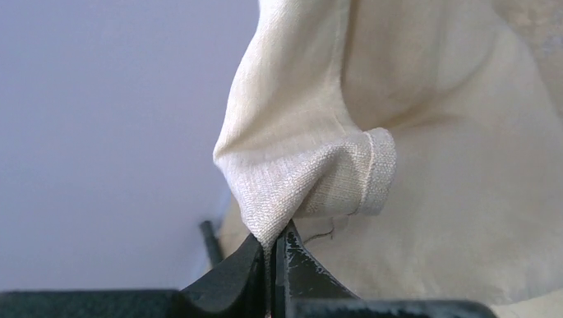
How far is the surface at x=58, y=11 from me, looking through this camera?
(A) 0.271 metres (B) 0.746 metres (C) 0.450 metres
C
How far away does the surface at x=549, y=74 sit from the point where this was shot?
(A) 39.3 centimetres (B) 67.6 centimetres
A
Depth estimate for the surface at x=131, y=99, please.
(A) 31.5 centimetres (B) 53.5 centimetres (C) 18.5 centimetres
B
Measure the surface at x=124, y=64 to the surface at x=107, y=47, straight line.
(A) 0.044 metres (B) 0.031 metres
B
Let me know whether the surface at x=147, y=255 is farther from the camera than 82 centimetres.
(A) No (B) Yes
A
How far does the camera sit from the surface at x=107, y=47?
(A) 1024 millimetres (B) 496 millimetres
B
